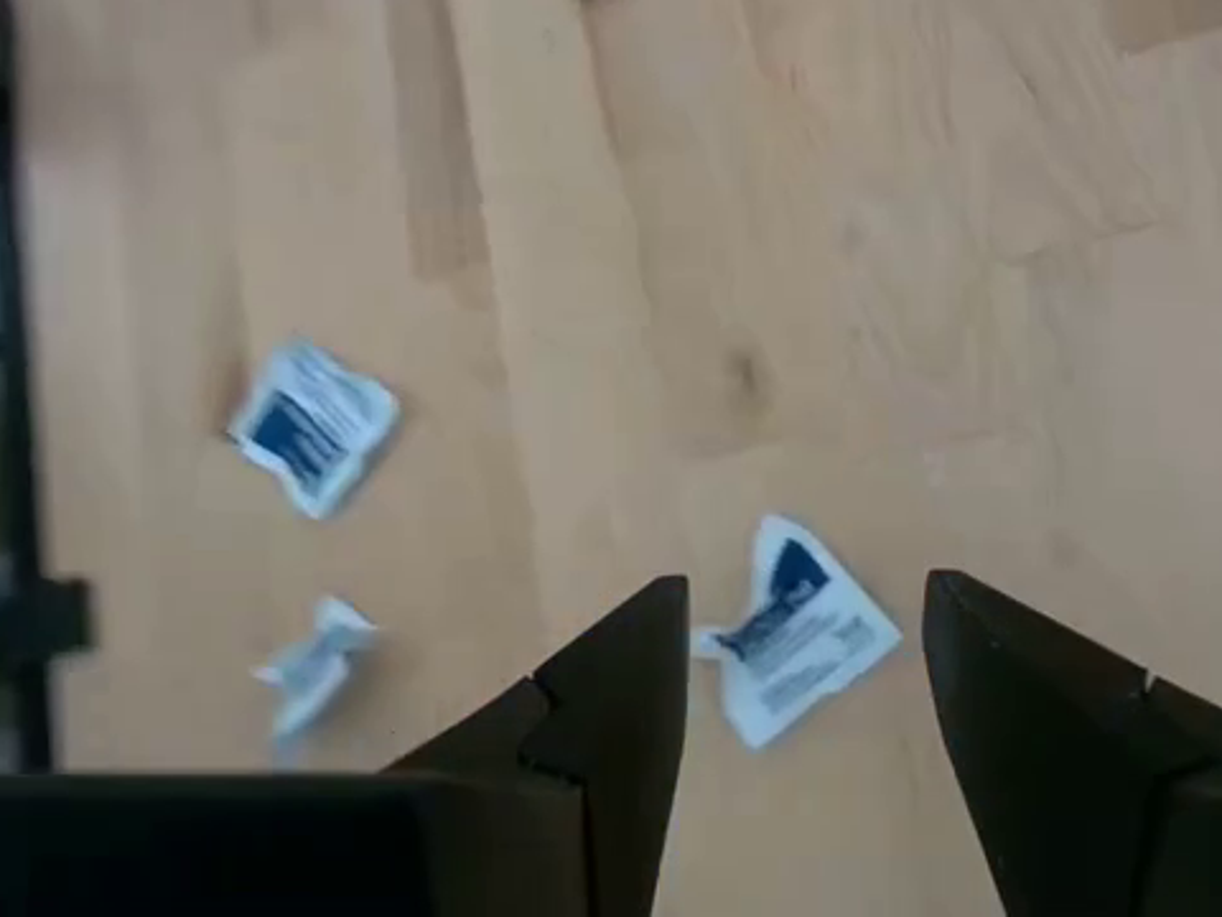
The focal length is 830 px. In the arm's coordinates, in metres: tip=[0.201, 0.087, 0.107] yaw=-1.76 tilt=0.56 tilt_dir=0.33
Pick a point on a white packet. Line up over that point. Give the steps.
White packet: at (818, 635)
Where the gripper would land: (890, 583)
Error right in the picture ≈ -0.019 m
Error up in the picture ≈ -0.014 m
Picture right, in the arm's axes = (cos(yaw), sin(yaw)) = (cos(-1.76), sin(-1.76)) = (-0.188, -0.982)
Picture up, in the arm's axes = (-sin(yaw), cos(yaw)) = (0.982, -0.188)
Move = error right * picture right + error up * picture up = -0.019 * (-0.188, -0.982) + (-0.014) * (0.982, -0.188) = (-0.010, 0.021) m
New position = tip + move = (0.201, 0.087) + (-0.010, 0.021) = (0.191, 0.108) m
Length of the move = sqrt((-0.010)^2 + 0.021^2) = 0.023 m
Lined up already (within 0.02 m)? 0.023 >= 0.02, so no
